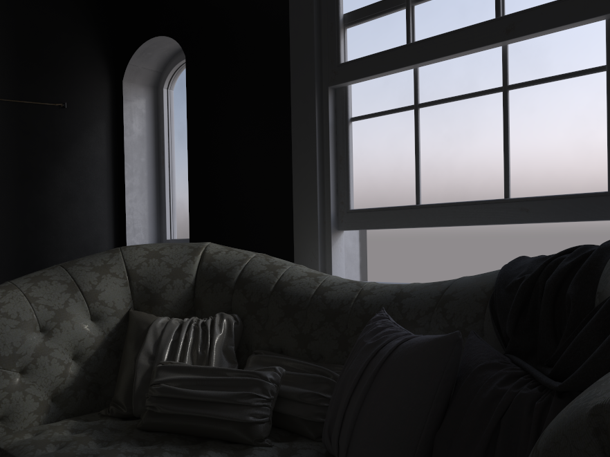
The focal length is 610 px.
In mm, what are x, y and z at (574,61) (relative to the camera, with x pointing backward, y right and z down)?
(-2340, 1012, -625)

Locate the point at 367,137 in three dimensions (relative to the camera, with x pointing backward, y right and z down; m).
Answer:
(-3.02, 0.31, -0.44)

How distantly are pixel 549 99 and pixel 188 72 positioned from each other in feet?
8.17

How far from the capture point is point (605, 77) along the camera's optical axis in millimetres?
2263

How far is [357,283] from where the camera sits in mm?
2440

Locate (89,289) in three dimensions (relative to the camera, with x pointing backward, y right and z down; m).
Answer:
(-2.62, -0.93, 0.26)

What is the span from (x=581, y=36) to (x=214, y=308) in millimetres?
1823

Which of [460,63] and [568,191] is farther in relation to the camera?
[460,63]

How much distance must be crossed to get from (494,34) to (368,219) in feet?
3.25

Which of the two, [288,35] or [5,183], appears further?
[5,183]

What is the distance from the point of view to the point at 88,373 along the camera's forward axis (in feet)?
8.34

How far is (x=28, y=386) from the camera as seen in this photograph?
93.2 inches

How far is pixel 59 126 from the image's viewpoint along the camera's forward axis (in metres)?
4.44

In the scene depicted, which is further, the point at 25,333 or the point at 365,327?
the point at 25,333

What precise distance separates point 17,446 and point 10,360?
377mm

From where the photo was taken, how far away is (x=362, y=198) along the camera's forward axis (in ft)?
9.99

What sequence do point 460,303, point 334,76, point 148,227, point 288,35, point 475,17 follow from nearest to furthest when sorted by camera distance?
point 460,303, point 475,17, point 334,76, point 288,35, point 148,227

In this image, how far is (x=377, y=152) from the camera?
9.78ft

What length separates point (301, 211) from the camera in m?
3.18

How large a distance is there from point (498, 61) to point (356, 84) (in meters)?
0.75

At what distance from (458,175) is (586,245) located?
3.19 ft

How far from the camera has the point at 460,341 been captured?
1.58 m

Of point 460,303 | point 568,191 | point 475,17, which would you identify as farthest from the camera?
point 475,17
